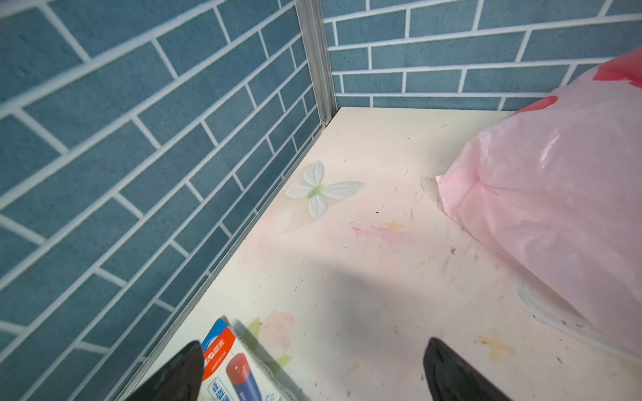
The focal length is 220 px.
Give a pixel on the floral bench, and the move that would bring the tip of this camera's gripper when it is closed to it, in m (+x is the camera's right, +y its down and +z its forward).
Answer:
(365, 295), offset (0.053, 0.028, 0.138)

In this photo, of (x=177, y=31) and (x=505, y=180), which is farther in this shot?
(x=177, y=31)

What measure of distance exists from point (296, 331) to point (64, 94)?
0.28m

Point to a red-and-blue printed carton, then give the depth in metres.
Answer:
[222,361], 0.216 metres

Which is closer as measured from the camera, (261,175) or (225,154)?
(225,154)

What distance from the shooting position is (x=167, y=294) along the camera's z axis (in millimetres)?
305

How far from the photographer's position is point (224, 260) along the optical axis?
315mm

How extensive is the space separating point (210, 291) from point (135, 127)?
0.19m

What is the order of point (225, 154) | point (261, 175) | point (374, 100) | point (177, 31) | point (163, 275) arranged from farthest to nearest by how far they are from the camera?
point (374, 100)
point (261, 175)
point (225, 154)
point (163, 275)
point (177, 31)

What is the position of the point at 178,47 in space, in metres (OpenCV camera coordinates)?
(-0.146, -0.168, 0.242)

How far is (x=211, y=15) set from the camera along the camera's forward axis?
265 millimetres

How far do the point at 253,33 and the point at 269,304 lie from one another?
34.2 centimetres

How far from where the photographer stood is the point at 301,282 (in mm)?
259

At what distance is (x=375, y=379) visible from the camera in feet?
0.62

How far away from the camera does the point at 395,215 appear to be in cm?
28.5

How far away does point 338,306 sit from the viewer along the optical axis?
0.23 meters

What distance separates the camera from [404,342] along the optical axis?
0.20 metres

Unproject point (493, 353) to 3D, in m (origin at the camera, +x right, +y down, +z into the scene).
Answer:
(0.143, 0.103, 0.179)

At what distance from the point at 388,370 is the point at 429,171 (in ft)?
0.79
